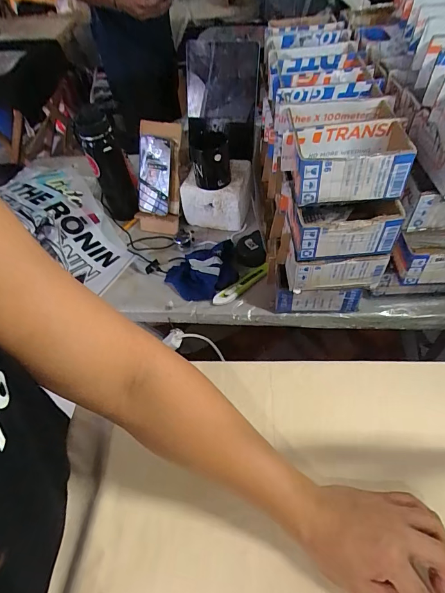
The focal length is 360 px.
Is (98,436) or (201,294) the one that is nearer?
(98,436)

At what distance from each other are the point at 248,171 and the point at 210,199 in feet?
0.411

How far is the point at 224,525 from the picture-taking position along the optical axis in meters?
0.384

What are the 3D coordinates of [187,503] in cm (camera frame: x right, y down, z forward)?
(-3.9, 23.2, 40.2)

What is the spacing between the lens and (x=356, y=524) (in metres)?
0.337

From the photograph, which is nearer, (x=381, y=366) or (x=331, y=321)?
(x=381, y=366)

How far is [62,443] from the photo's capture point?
366 mm

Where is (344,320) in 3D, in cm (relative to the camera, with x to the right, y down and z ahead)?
(24.5, 4.8, 72.0)

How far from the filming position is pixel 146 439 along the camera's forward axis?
328 millimetres

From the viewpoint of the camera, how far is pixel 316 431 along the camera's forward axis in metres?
0.439

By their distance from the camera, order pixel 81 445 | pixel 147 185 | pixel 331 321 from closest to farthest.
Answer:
pixel 81 445 < pixel 331 321 < pixel 147 185

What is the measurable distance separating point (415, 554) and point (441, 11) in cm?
74.6

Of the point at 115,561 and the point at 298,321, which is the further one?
the point at 298,321

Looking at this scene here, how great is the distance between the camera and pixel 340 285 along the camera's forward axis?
0.630 m

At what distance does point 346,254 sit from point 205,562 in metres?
0.455

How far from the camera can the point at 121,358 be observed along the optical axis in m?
0.291

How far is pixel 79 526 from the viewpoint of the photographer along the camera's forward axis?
405 mm

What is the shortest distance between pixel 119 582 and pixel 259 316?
0.481 metres

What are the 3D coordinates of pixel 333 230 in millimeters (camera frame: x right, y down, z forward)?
(165, -98, 531)

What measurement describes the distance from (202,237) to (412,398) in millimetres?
585

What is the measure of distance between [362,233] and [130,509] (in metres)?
0.477

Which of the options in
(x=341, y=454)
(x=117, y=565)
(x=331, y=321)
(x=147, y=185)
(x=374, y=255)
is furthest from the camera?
(x=147, y=185)

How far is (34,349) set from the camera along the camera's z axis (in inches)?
9.59
